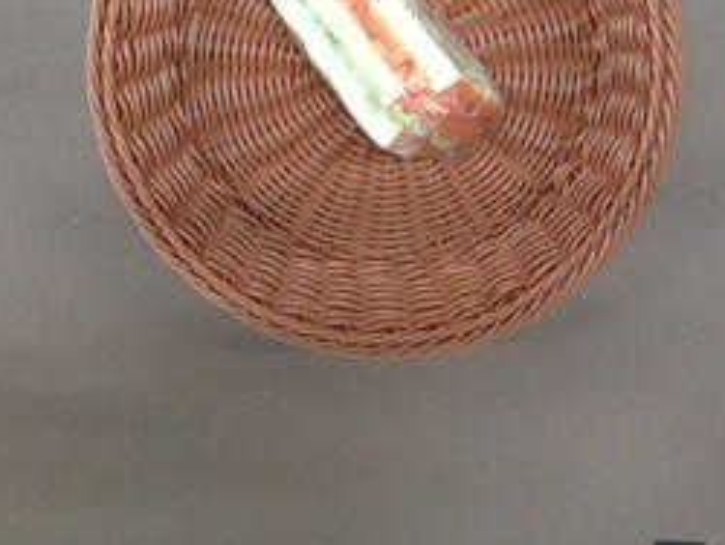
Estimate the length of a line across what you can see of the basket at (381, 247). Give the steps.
Real span ≈ 29.2 cm
Edges: (88, 57), (682, 57)
Span in the image = 682 - 88 = 594 px
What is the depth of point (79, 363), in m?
0.647
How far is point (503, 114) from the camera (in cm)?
60.3
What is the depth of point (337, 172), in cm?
61.1
